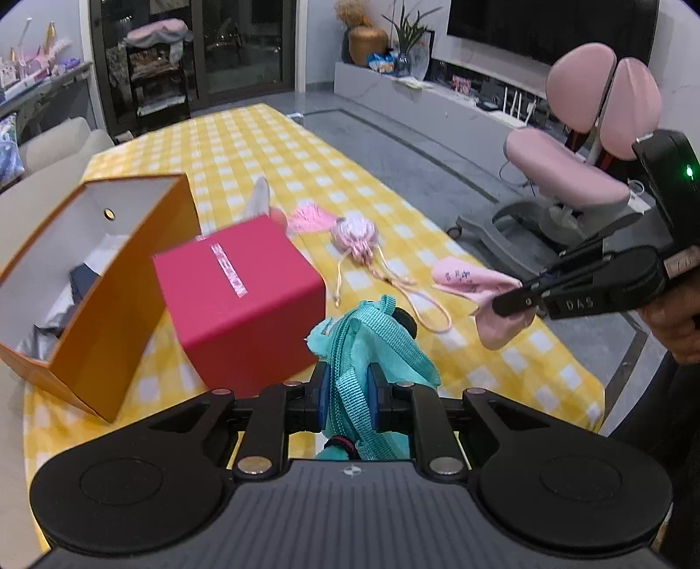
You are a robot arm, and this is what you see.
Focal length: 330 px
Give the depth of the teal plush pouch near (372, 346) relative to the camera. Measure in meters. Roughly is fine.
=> Its depth is about 0.15 m.
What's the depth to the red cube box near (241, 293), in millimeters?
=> Somewhere near 236 mm.
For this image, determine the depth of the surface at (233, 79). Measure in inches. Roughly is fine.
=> Roughly 90 in from the viewpoint.
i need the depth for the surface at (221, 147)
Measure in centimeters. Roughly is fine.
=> Its depth is about 68 cm.
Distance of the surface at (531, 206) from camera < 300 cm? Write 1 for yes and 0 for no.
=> 1
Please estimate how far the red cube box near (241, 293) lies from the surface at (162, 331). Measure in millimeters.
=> Close to 179 mm.
